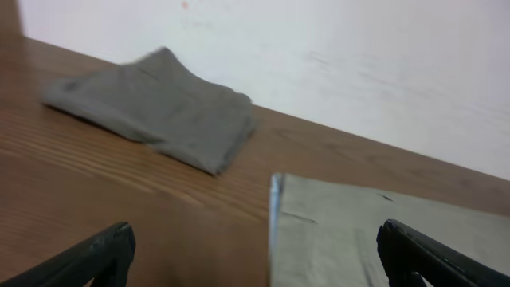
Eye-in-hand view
Query: Which way is the cloth at pixel x=174, y=112 from the fingertips, left or right, and how far (mm)? Answer in JSON. Use signs: + is right.
Result: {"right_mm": -135}
Query: Report the distance the cloth at pixel x=174, y=112 lies ahead of the fingertips along the gripper's heading. Answer in mm. Answer in JSON.
Result: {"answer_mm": 333}
